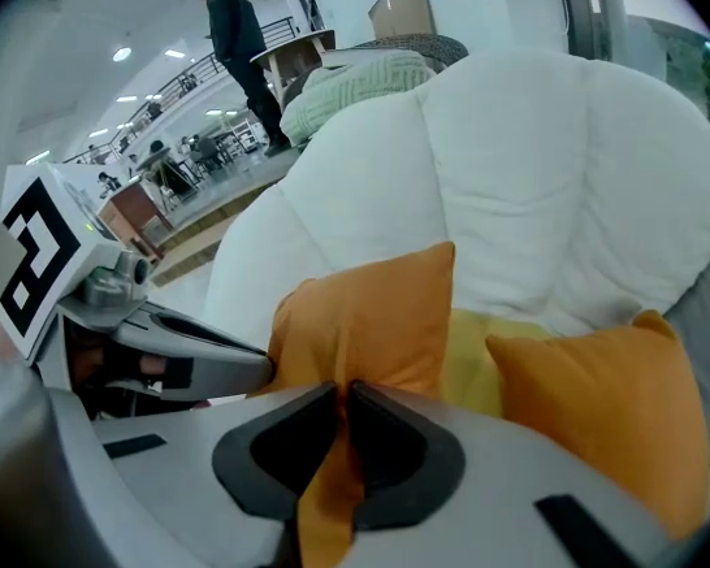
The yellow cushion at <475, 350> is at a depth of 21.5 cm.
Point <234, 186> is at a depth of 125.1 cm.
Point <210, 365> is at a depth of 8.5 cm.
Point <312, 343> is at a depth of 11.9 cm.
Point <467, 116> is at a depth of 18.1 cm.
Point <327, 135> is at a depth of 26.2 cm.
